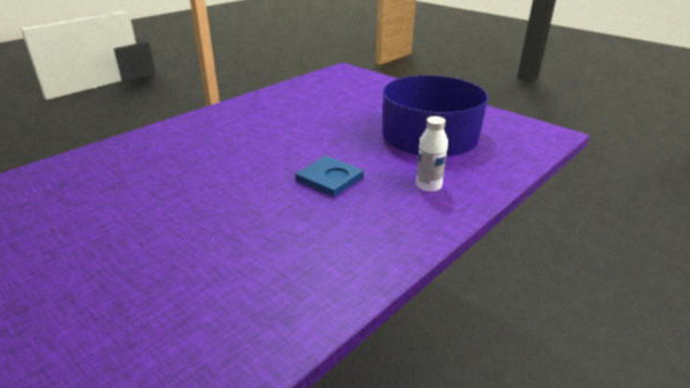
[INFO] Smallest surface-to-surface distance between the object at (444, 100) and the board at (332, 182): 140 mm
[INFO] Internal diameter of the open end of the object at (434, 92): 219 mm
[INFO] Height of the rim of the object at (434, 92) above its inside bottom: 94 mm
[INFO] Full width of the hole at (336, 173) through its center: 46 mm
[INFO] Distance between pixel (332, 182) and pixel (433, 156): 187 mm
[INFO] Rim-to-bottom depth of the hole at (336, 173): 6 mm
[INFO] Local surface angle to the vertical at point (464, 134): 3 degrees
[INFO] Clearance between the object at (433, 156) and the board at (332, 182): 100 mm
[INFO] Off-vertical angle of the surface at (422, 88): 2 degrees
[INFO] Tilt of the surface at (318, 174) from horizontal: 1 degree
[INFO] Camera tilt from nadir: 58 degrees
